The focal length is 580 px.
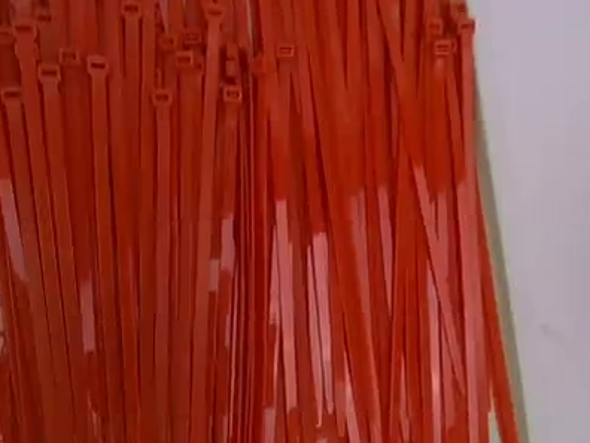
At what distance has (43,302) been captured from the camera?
261 millimetres

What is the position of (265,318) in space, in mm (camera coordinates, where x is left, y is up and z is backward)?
(14, -46, -273)

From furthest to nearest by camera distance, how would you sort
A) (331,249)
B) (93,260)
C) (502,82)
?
1. (502,82)
2. (331,249)
3. (93,260)

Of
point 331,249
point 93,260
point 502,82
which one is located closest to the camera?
point 93,260

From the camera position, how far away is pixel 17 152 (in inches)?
10.44

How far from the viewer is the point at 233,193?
281 millimetres

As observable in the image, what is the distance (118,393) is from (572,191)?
0.268m

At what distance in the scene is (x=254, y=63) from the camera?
0.947ft

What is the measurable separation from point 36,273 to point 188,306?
2.64 inches

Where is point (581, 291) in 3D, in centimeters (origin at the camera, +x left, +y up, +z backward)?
(-16.5, -4.0, -32.2)

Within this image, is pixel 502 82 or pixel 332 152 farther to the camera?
pixel 502 82

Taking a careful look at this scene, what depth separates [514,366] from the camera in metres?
0.301

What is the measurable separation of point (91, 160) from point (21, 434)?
125mm

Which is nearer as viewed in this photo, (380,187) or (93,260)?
(93,260)

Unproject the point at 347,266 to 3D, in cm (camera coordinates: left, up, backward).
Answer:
(-2.6, -2.2, -28.6)

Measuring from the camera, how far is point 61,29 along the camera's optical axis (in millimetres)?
274

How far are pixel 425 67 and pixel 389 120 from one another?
0.111 feet

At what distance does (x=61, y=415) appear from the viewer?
25.4 centimetres

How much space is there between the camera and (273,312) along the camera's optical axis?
278mm

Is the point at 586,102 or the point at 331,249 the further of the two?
the point at 586,102

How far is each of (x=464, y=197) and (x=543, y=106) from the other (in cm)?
8.2

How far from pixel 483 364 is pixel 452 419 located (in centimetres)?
3.3

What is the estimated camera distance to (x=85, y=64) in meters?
0.275
